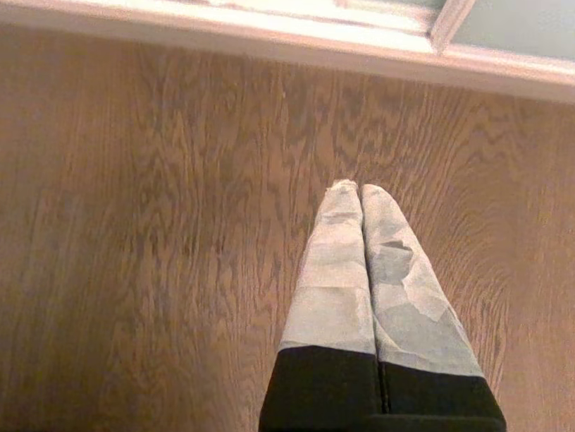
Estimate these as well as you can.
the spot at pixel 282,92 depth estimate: 659 mm
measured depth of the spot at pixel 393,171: 645 mm
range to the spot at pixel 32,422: 628 mm
